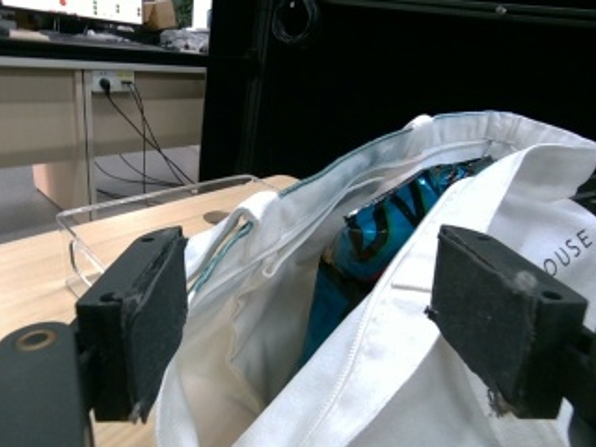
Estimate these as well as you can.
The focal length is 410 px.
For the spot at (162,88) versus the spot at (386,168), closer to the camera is the spot at (386,168).
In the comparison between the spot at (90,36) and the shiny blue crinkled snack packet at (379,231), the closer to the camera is the shiny blue crinkled snack packet at (379,231).
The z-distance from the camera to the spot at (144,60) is 1162 mm.
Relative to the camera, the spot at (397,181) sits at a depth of 279 mm.
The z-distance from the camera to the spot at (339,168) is 245 mm.
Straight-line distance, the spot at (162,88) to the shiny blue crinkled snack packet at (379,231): 1707 mm.
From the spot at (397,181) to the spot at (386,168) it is 13 mm.
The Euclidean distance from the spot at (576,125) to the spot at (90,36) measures 1885 mm.
